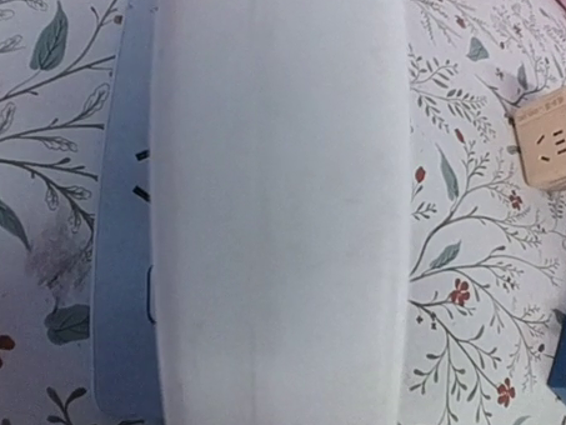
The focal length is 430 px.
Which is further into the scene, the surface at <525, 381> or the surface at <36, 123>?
Probably the surface at <525, 381>.

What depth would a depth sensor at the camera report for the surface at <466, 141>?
I'd estimate 24 centimeters.

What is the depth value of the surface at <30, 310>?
Around 12 centimeters.

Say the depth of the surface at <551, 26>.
Looks like 37 centimeters.

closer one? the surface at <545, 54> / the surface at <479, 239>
The surface at <479, 239> is the nearer one.

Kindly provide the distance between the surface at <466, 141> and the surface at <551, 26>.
Best guess: 28 centimeters.

